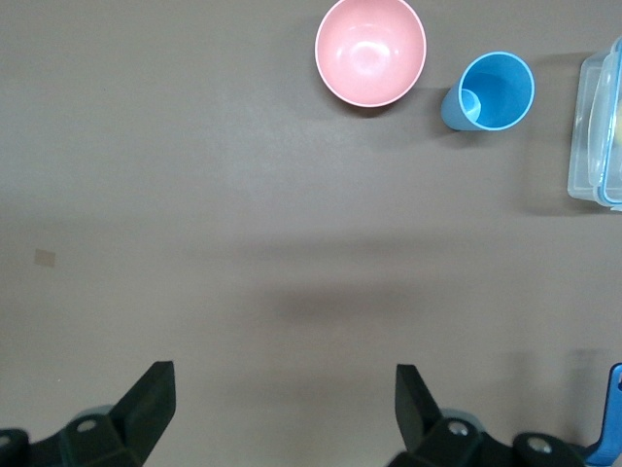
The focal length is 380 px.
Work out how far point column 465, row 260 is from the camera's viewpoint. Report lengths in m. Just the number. 0.548
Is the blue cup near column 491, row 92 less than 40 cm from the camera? No.
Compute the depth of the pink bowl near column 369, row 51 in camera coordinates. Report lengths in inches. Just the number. 19.6
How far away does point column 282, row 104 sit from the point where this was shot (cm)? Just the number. 52.2
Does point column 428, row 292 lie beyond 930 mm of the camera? No.
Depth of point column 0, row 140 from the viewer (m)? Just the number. 0.533
